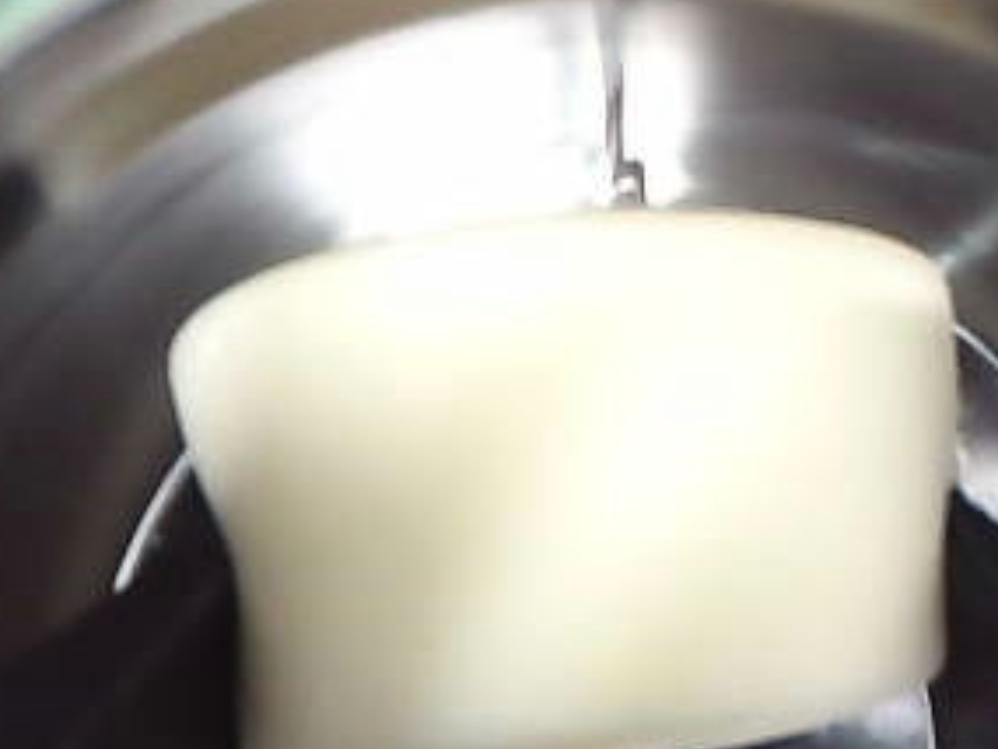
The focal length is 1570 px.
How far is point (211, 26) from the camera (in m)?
0.105
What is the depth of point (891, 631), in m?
0.104
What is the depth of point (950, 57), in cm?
12.8
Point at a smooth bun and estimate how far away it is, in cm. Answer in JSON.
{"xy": [572, 491], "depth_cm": 10.1}
